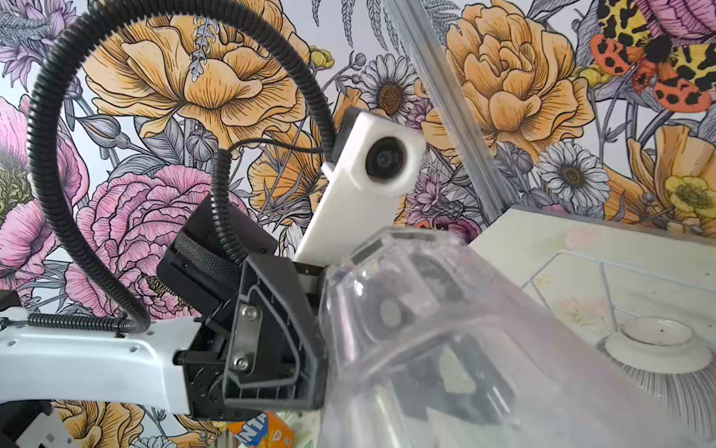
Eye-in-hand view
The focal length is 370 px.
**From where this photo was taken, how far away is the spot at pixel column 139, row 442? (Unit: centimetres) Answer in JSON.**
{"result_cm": 66.7}

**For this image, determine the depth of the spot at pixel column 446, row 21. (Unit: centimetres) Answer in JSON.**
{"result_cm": 66.4}

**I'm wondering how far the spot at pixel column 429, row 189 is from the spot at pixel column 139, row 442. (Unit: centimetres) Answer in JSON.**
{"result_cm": 75.9}

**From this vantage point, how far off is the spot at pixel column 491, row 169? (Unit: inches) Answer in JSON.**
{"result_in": 31.2}

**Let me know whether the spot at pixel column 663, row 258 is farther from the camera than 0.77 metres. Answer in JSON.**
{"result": false}

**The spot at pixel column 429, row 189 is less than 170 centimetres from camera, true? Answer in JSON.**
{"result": true}

